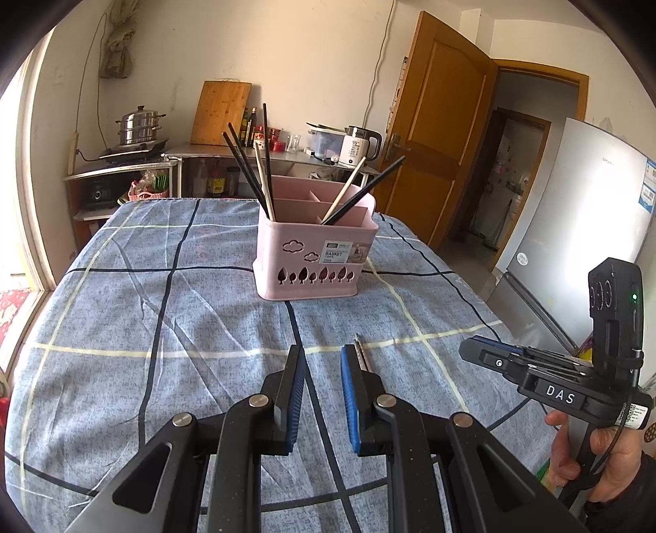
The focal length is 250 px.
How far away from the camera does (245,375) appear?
22.9cm

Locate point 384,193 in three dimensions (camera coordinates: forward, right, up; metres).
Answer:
(1.518, 0.385, 0.602)

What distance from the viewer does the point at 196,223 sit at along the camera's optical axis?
0.448m

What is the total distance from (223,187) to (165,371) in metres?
1.478

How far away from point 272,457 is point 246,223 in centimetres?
42.8

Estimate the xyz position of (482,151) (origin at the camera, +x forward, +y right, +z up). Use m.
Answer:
(2.338, 1.946, 1.673)

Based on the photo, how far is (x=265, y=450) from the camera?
0.215ft

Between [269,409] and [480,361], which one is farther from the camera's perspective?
[480,361]

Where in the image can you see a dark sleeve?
[640, 480]

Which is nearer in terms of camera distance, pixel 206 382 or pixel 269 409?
pixel 269 409

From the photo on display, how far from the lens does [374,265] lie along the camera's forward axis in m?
0.455

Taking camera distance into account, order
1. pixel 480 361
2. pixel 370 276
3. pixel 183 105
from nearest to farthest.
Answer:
1. pixel 480 361
2. pixel 370 276
3. pixel 183 105

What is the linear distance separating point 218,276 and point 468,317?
0.409 meters

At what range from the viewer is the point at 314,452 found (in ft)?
0.596

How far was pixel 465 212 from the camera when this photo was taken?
285.2 centimetres

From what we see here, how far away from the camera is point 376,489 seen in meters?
0.160

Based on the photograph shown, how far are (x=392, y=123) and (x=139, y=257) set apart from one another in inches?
57.98

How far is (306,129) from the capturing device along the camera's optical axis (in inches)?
56.69
